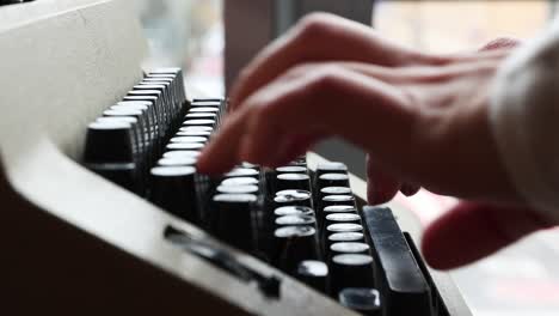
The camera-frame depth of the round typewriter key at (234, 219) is 38.6 centimeters.
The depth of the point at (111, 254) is 35.1 centimeters.
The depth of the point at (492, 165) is 32.3 centimeters.
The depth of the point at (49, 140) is 38.6 centimeters.
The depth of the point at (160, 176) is 38.9 centimeters.
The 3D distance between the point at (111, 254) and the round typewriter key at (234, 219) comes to 4.9 centimeters.
